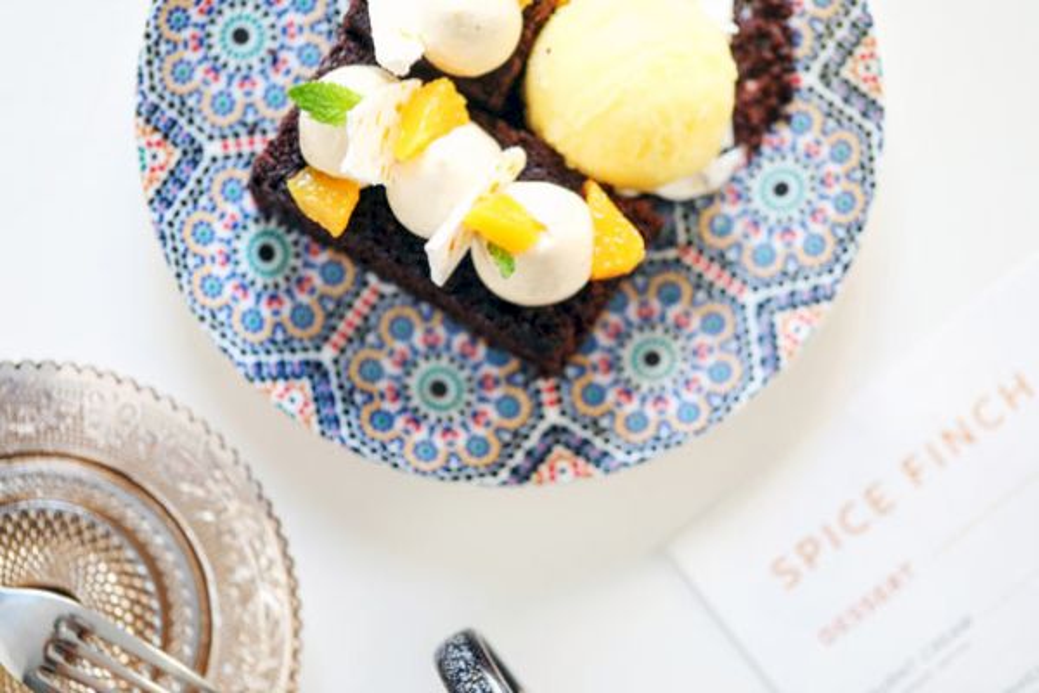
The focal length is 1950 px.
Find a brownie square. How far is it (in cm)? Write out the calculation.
Position in the image: (409, 250)
Edges: (271, 146), (596, 316)
Span in the image = √((596 - 271)² + (316 - 146)²) = 367 px
Actual span ≈ 9.8 cm
Depth = focal length × actual span / span in the image = 1950 × 9.8 / 367 = 52.1 cm
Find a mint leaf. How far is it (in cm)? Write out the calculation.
Position in the image: (324, 101)
Edges: (290, 94), (359, 103)
Span in the image = √((359 - 290)² + (103 - 94)²) = 70 px
Actual span ≈ 1.8 cm
Depth = focal length × actual span / span in the image = 1950 × 1.8 / 70 = 50.1 cm
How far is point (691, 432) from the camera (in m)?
0.53
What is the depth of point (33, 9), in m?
0.54
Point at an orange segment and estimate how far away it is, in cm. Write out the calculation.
Position in the image: (612, 236)
Edges: (593, 181), (624, 274)
Span in the image = √((624 - 593)² + (274 - 181)²) = 98 px
Actual span ≈ 2.6 cm
Depth = focal length × actual span / span in the image = 1950 × 2.6 / 98 = 51.7 cm
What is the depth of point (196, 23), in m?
0.53
